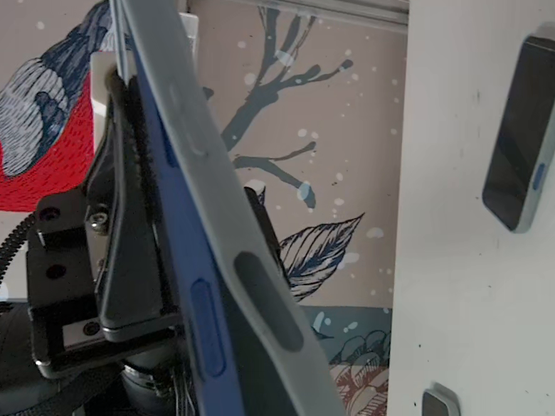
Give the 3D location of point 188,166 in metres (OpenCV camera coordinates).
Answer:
(-0.018, -0.008, 0.105)

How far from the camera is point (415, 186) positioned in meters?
0.641

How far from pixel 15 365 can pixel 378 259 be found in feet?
1.924

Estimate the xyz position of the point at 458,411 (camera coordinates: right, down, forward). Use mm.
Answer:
(186, 193, 466)

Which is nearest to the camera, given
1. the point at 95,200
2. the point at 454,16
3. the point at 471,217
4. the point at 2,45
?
the point at 95,200

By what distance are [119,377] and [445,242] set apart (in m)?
0.372

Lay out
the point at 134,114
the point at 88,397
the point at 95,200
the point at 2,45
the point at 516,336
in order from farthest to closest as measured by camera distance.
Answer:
1. the point at 2,45
2. the point at 516,336
3. the point at 88,397
4. the point at 95,200
5. the point at 134,114

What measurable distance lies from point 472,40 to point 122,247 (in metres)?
0.460

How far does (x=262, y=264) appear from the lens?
98 mm

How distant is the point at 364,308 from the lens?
761mm

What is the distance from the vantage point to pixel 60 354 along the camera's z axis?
20.3cm

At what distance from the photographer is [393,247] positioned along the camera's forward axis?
770mm

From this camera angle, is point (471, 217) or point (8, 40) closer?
point (471, 217)

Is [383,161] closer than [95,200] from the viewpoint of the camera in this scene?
No

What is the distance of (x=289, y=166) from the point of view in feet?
2.519

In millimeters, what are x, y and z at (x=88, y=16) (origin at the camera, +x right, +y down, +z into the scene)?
(-268, -264, 754)

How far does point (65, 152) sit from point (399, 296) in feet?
1.694

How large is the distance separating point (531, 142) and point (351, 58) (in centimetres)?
46.9

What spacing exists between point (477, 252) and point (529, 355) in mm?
120

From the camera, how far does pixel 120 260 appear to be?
0.179 meters

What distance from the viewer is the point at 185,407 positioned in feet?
0.850

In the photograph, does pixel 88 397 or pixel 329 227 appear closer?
pixel 88 397

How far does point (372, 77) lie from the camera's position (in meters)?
0.783
